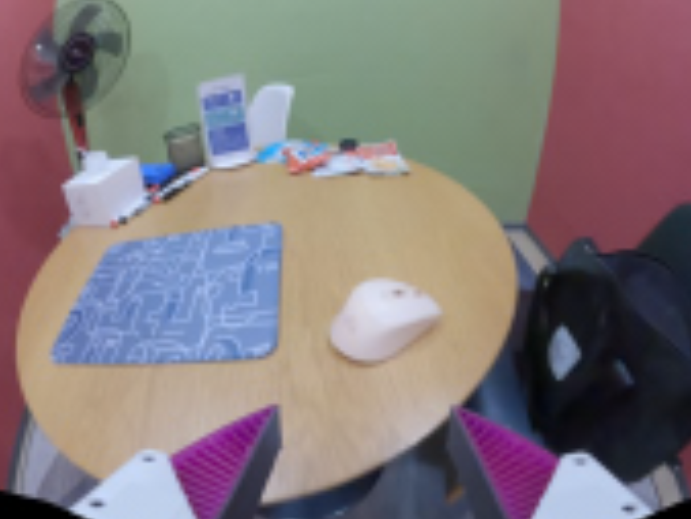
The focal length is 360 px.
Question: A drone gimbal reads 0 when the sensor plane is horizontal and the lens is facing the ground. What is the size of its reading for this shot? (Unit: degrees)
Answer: About 53°.

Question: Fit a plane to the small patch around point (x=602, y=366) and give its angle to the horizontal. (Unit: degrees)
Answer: About 74°.

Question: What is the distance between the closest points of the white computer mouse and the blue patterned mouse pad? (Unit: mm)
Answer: About 61 millimetres.

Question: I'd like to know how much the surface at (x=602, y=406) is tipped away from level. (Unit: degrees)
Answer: About 86°.

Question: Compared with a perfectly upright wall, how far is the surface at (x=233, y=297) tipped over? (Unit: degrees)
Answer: About 89°.

